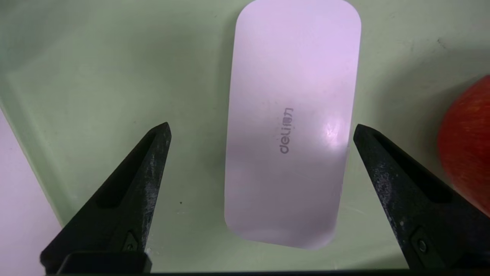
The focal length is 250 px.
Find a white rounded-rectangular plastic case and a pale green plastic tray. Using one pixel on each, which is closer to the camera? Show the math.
White rounded-rectangular plastic case: at (298, 35), depth ≈ 11.1 cm
Pale green plastic tray: at (116, 64), depth ≈ 16.8 cm
Comparison: 11.1 < 16.8
Answer: white rounded-rectangular plastic case
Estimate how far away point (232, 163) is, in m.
0.120
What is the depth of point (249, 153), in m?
0.119
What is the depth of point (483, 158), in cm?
9.0
